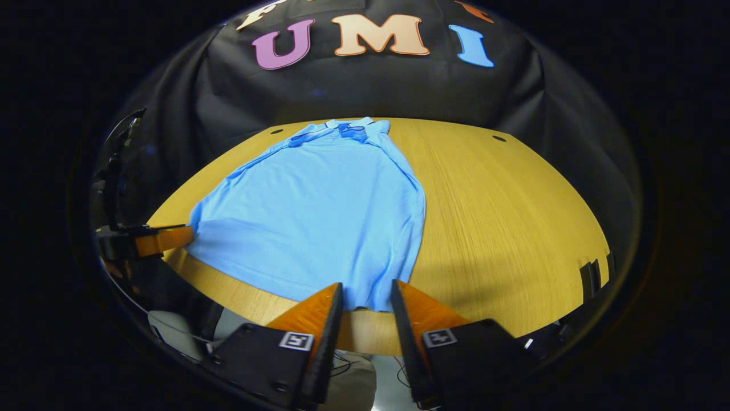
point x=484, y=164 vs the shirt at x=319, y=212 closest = the shirt at x=319, y=212
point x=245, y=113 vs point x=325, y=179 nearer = point x=325, y=179
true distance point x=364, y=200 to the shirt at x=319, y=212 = 6 centimetres
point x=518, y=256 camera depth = 15 centimetres
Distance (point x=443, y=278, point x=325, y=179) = 24 centimetres
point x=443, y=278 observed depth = 15 centimetres
